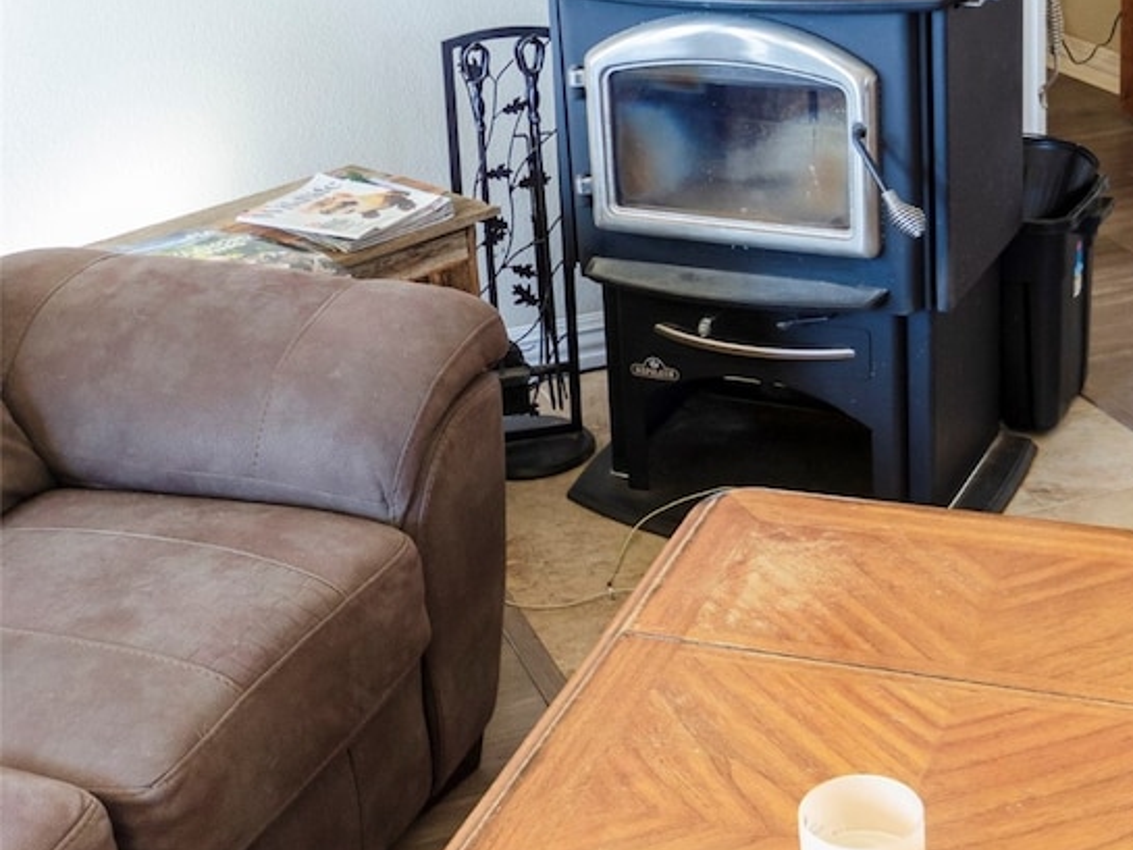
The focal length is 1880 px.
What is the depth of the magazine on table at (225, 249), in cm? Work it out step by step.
Endpoints: (113, 246), (338, 268)
True span ≈ 31.7 cm
Apparent span = sqrt((338 - 113)^2 + (268 - 246)^2) = 226 px
Depth = focal length * true span / apparent span = 1880 * 31.7 / 226 = 263.7 cm
